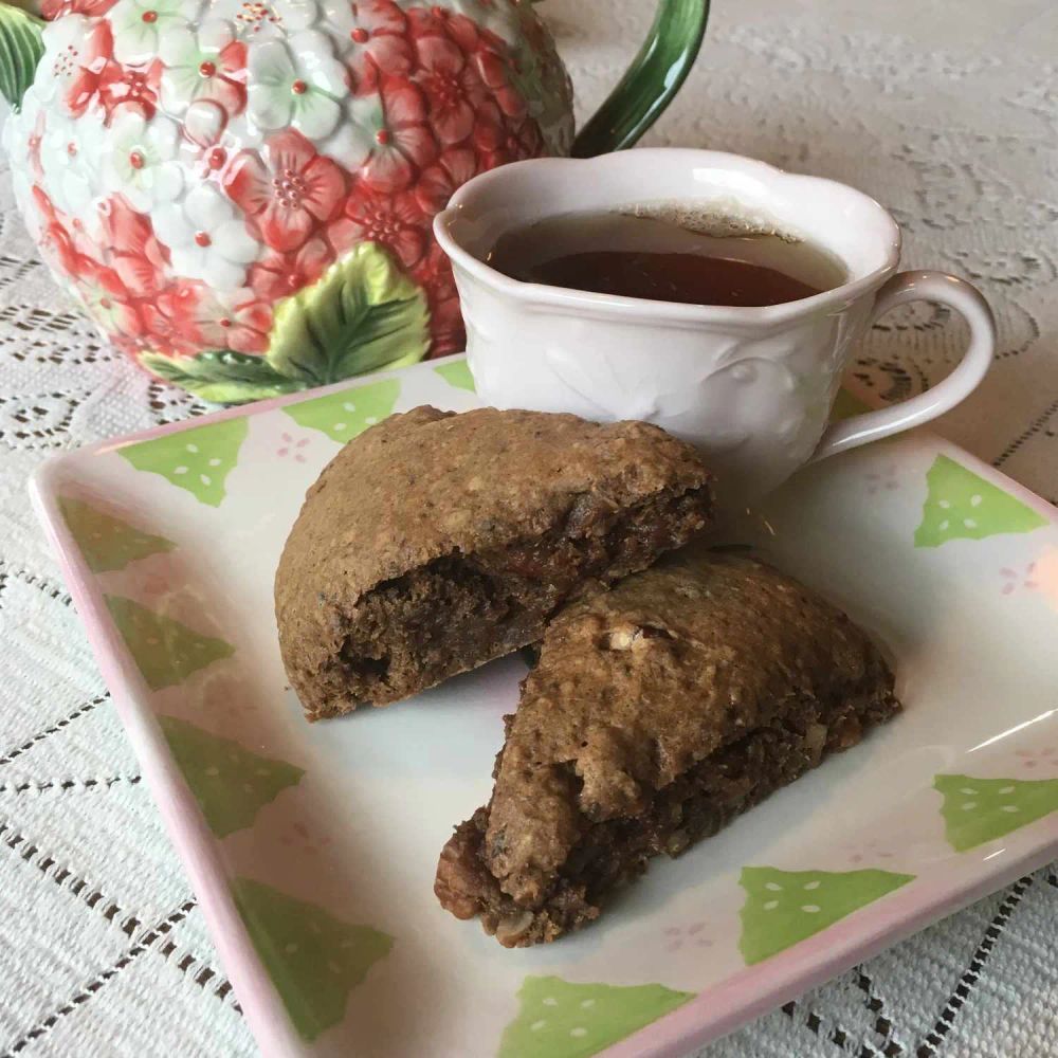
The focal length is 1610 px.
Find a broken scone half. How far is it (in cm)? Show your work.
Position in the image: (656, 736)
Edges: (443, 901), (827, 603)
Apparent span = √((827 − 443)² + (901 − 603)²) = 486 px
Actual span ≈ 8.6 cm
Depth = focal length × actual span ÷ apparent span = 1610 × 8.6 ÷ 486 = 28.5 cm
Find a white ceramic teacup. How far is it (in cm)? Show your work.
Position in the image: (696, 347)
Edges: (455, 271), (988, 364)
Apparent span = √((988 − 455)² + (364 − 271)²) = 541 px
Actual span ≈ 10.7 cm
Depth = focal length × actual span ÷ apparent span = 1610 × 10.7 ÷ 541 = 31.8 cm
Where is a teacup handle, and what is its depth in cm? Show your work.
Position in the image: (944, 388)
Edges: (817, 460), (973, 287)
Apparent span = √((973 − 817)² + (460 − 287)²) = 233 px
Actual span ≈ 4.8 cm
Depth = focal length × actual span ÷ apparent span = 1610 × 4.8 ÷ 233 = 33.2 cm
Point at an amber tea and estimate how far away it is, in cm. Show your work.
Position in the image: (663, 260)
Edges: (495, 244), (844, 273)
Apparent span = √((844 − 495)² + (273 − 244)²) = 350 px
Actual span ≈ 7.4 cm
Depth = focal length × actual span ÷ apparent span = 1610 × 7.4 ÷ 350 = 34.0 cm
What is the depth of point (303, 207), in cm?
34.4
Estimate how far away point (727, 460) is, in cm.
32.3
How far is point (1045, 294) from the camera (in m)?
0.458
